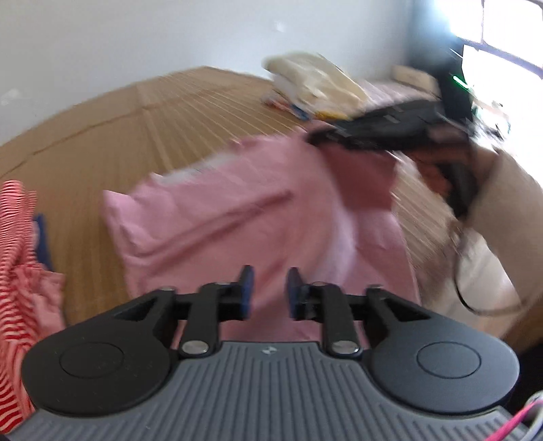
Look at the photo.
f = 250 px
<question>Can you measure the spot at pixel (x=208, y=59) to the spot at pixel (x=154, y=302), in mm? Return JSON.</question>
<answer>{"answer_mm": 1871}</answer>
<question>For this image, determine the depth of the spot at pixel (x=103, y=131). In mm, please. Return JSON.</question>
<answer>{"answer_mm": 621}</answer>
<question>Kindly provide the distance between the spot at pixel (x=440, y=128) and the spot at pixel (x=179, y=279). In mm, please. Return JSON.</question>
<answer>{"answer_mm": 297}</answer>
